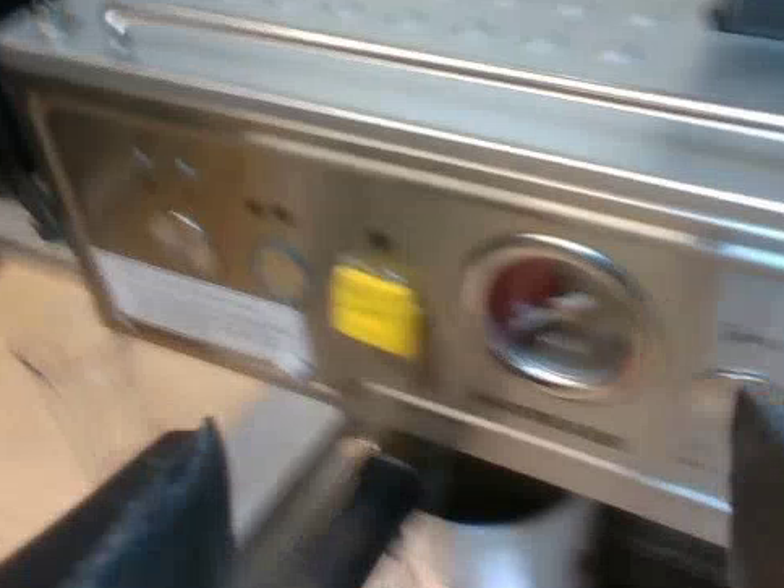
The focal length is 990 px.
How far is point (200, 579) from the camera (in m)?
0.101
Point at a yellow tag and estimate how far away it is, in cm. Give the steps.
Position in the image: (378, 313)
Edge pixels: (332, 297), (419, 326)
Size in pixels = √((419 - 332)² + (326 - 297)²) = 92 px
Real size ≈ 2.3 cm
Distance from the camera = focal length · real size / size in pixels = 990 · 2.3 / 92 = 24.8 cm
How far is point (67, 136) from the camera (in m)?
0.254
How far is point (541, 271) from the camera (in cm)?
21.5
